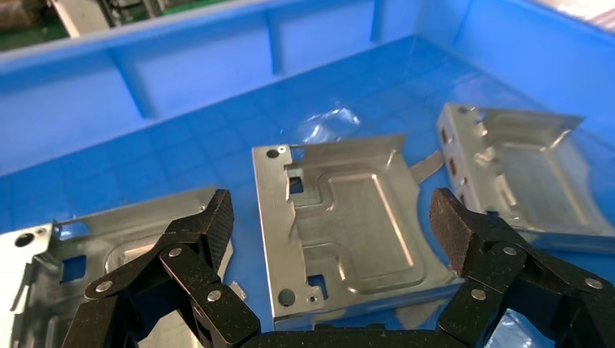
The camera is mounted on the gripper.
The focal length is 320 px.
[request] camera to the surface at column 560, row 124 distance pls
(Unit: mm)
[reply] I'd say 233 millimeters.
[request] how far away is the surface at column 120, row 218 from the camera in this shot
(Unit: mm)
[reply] It's about 205 millimeters away.
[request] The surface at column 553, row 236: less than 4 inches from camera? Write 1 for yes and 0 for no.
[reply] 0
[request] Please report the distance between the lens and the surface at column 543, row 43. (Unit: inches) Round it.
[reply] The camera is 10 inches from the surface at column 543, row 43.
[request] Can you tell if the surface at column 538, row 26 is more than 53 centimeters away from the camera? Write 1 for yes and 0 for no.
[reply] 0
